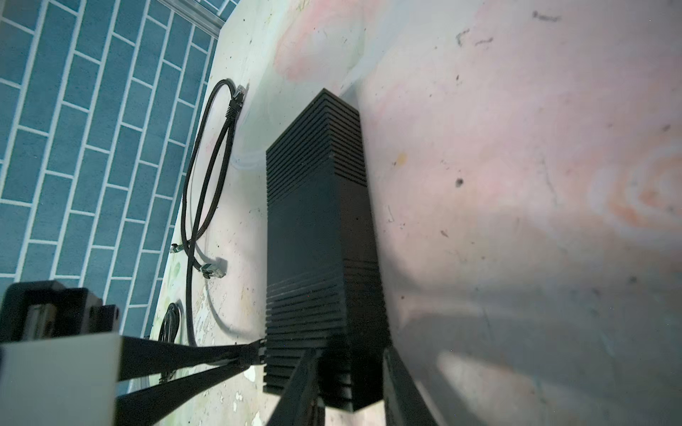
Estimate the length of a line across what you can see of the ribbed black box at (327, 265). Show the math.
True size ≈ 13.7 cm
Endpoints: (326, 404), (329, 92)
Size in the image = √((329 - 326)² + (404 - 92)²) = 312 px
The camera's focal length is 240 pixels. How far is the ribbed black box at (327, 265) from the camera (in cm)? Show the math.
Depth = focal length × true size / size in the image = 240 × 13.7 / 312 = 10.5 cm
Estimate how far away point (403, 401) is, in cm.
6.7
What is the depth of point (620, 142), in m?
0.07
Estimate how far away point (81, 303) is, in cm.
12.2
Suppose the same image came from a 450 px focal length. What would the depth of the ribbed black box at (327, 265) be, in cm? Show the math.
Depth = focal length × true size / size in the image = 450 × 13.7 / 312 = 19.8 cm
